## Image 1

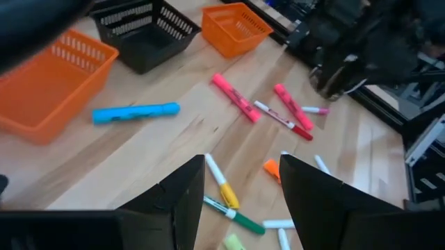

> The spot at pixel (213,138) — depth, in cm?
about 36.0 centimetres
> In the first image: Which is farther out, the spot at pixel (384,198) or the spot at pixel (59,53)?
the spot at pixel (384,198)
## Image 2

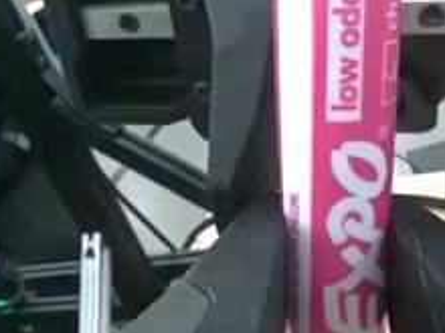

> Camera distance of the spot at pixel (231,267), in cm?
about 7.9 centimetres
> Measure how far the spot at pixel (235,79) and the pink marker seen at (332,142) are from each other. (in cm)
about 3.0 centimetres
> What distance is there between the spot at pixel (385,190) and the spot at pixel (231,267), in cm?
about 2.6 centimetres
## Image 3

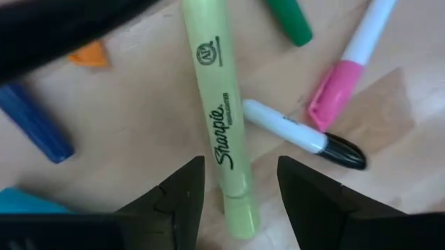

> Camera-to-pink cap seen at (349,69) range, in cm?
about 11.6 centimetres
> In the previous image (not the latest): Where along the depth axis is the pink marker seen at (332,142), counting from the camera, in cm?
about 8.8 centimetres
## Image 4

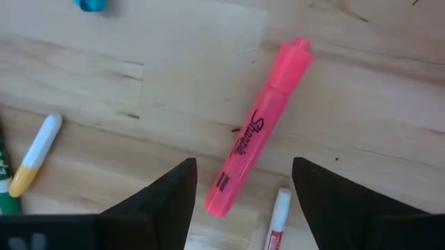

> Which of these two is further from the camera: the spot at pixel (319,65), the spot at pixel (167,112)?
the spot at pixel (167,112)
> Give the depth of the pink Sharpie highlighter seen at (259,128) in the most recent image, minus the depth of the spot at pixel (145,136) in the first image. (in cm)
-18.4 centimetres
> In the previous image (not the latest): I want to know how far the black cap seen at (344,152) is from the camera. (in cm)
about 12.9 centimetres
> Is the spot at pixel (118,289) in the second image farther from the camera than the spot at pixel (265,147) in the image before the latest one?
yes
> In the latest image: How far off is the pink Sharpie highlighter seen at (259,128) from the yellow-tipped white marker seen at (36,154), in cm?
about 17.1 centimetres
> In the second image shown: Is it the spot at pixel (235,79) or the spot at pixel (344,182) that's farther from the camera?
the spot at pixel (235,79)
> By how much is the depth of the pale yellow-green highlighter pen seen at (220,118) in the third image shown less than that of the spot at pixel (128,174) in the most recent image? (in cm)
7.7 centimetres
